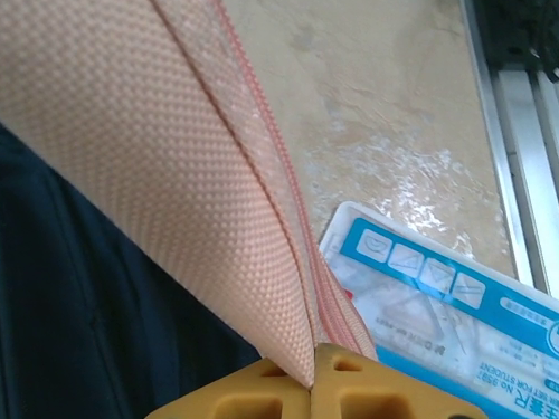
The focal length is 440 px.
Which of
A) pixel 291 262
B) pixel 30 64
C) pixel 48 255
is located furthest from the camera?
pixel 48 255

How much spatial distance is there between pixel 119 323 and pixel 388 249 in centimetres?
15.0

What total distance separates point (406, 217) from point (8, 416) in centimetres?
21.7

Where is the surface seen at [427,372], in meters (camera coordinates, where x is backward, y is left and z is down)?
(-0.237, -0.082, 0.091)

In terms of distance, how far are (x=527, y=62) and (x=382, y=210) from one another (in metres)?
0.159

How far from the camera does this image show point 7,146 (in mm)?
221

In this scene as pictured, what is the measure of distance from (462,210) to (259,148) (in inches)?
9.41

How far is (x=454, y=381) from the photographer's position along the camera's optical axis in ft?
0.772

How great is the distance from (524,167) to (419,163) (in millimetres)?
73

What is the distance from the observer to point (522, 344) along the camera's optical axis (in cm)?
24.2

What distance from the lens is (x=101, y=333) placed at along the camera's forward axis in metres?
0.181

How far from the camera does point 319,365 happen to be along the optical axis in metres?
0.080

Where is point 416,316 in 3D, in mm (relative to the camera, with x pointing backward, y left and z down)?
(-246, -79, 62)

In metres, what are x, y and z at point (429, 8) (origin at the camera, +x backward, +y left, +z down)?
(-0.319, -0.113, -0.152)

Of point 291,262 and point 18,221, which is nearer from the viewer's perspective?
point 291,262

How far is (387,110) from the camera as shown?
291 millimetres

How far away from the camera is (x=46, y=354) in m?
0.177

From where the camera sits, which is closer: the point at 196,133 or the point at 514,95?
the point at 196,133

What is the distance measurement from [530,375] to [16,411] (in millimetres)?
249

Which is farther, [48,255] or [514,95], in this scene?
[514,95]

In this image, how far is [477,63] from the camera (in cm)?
30.6

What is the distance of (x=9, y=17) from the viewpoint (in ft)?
0.142

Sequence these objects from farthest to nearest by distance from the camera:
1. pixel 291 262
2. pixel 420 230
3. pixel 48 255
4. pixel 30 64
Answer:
1. pixel 420 230
2. pixel 48 255
3. pixel 291 262
4. pixel 30 64
